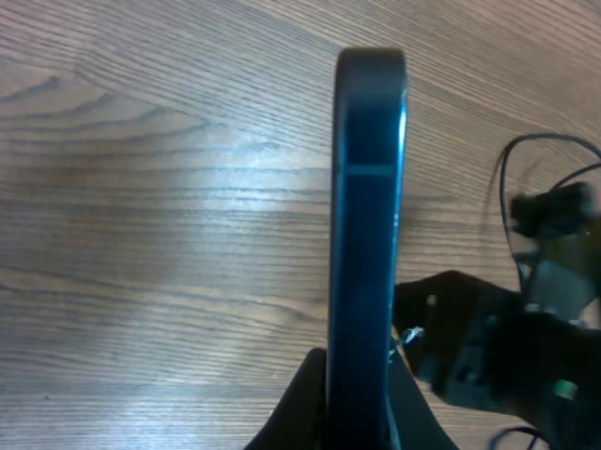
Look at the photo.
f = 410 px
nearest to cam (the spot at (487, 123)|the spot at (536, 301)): The spot at (536, 301).
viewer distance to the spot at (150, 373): 0.300 m.
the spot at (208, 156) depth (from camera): 0.301 m.
